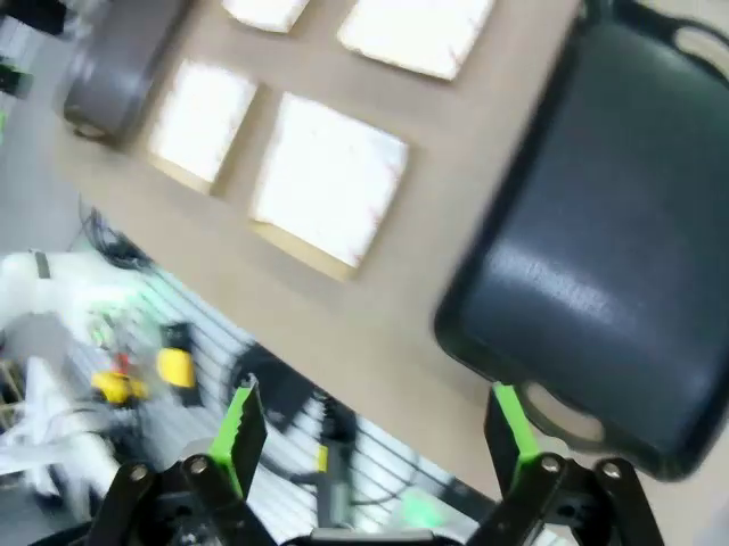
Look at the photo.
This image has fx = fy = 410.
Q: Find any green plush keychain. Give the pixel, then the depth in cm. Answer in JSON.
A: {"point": null, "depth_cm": null}
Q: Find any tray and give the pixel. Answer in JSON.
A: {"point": [604, 228]}
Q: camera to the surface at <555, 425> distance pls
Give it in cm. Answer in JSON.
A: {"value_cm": 31.4}
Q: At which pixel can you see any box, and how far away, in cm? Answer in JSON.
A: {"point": [330, 175], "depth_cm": 40.8}
